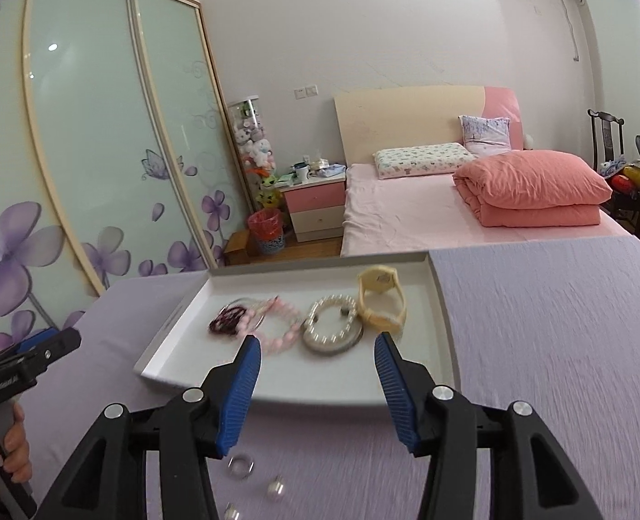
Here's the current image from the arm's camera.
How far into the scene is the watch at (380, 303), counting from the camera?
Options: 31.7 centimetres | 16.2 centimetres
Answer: 31.7 centimetres
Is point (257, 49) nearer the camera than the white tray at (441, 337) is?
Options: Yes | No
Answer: No
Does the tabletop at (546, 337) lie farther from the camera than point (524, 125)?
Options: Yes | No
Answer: No
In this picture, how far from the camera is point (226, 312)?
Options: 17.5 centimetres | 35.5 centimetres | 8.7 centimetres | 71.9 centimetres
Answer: 35.5 centimetres
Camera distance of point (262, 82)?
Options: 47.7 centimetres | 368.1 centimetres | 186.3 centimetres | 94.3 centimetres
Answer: 186.3 centimetres
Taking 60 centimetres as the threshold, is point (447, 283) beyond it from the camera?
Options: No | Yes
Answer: No
